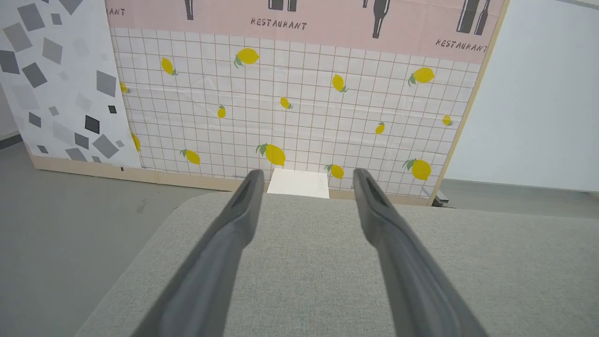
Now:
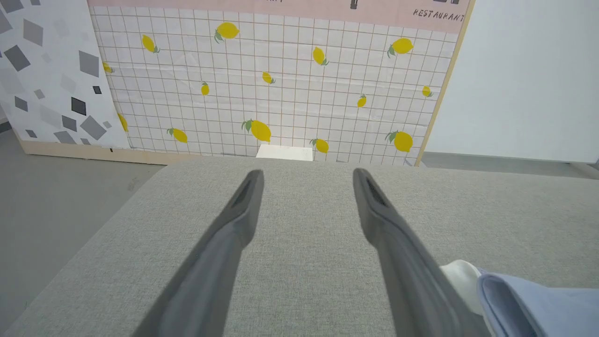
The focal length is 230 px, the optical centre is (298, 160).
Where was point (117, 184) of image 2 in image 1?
[126, 204]
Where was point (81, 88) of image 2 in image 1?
[96, 107]
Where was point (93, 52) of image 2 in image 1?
[111, 72]
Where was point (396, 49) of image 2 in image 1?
[417, 78]
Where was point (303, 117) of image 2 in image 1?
[320, 143]
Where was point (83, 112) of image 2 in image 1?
[96, 130]
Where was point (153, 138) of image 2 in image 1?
[165, 158]
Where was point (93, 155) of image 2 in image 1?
[103, 173]
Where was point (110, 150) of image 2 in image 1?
[121, 168]
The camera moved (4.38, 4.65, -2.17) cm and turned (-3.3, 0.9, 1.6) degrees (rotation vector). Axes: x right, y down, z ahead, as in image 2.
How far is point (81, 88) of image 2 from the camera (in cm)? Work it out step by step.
Match in image 1: (96, 107)
Lens distortion: too large to triangulate
Estimated depth ~ 82.7 cm
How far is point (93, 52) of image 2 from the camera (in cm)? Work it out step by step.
Match in image 1: (111, 72)
Lens distortion: too large to triangulate
Estimated depth ~ 76.2 cm
